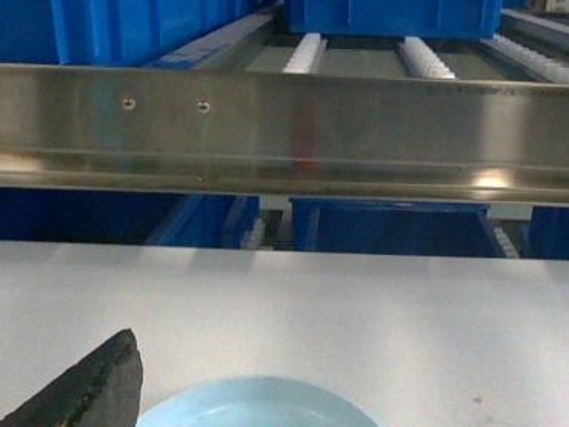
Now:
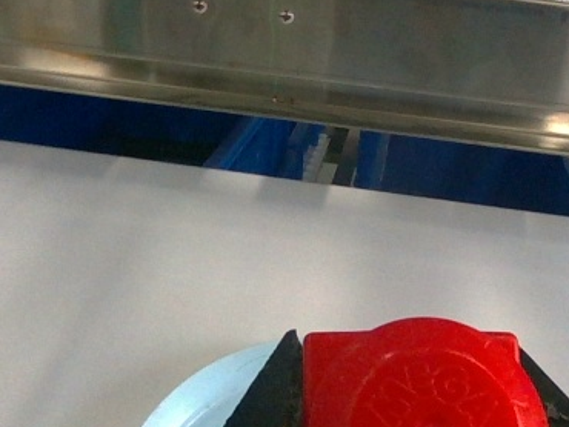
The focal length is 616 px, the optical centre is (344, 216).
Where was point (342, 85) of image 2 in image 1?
[255, 159]
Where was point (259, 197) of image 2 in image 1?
[192, 266]
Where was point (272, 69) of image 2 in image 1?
[194, 151]
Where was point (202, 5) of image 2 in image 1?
[130, 102]
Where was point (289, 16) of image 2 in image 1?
[206, 106]
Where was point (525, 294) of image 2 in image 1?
[431, 324]
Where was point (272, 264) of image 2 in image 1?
[207, 321]
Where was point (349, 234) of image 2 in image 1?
[275, 289]
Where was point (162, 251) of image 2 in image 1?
[105, 319]
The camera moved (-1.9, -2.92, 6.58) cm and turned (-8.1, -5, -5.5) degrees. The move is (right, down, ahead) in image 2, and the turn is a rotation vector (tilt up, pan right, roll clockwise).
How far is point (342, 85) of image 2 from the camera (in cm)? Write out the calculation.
Match in image 1: (255, 159)
Lens distortion: small
Corrected for the turn = (255, 159) rotated by (8.1, 5, 5.5) degrees = (318, 64)
Parallax in x = 318 − 342 = -24 px
Pixels from centre = 318 − 344 = -26 px
Depth = (focal length × move right − pixels from centre × move ahead) ÷ parallax = (616 × (-1.9) − (-26) × 6.58) ÷ (-24) = (-1170.4 − (-171.08)) ÷ (-24) = -999.32 ÷ (-24) = 41.6 cm
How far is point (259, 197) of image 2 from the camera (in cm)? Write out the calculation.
Match in image 1: (192, 266)
Lens distortion: small
Corrected for the turn = (192, 266) rotated by (8.1, 5, 5.5) degrees = (248, 167)
Parallax in y = 167 − 197 = -30 px
Pixels from centre = 167 − 216 = -49 px
Depth = (focal length × move down − pixels from centre × move ahead) ÷ parallax = (616 × (-2.92) − (-49) × 6.58) ÷ (-30) = (-1798.72 − (-322.42)) ÷ (-30) = -1476.3 ÷ (-30) = 49.2 cm
